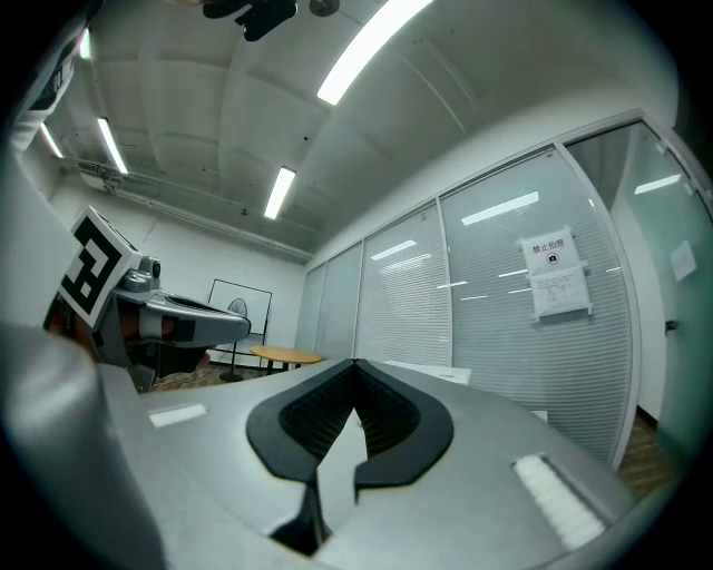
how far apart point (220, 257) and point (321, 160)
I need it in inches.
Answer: 112.4 inches
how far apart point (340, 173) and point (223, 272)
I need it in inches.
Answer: 119.7 inches
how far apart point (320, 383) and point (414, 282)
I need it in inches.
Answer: 54.7 inches
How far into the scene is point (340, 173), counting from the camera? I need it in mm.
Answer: 2517 millimeters
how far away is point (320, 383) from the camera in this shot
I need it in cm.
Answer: 7.3 centimeters
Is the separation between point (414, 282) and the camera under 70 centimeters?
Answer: no
